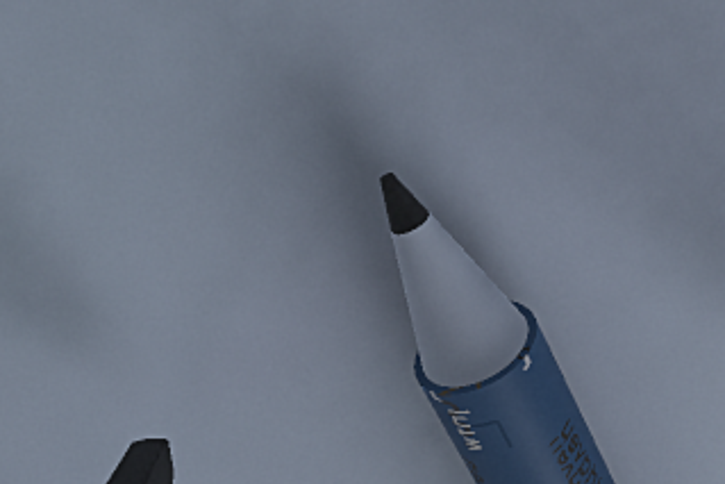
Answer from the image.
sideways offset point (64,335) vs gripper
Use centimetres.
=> Left: 6.9 cm.
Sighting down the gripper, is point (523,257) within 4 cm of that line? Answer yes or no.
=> Yes.
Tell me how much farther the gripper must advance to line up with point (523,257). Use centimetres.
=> 1.0 cm.
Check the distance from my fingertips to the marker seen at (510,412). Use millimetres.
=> 17 mm.
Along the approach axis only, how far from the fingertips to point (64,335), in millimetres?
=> 11 mm.
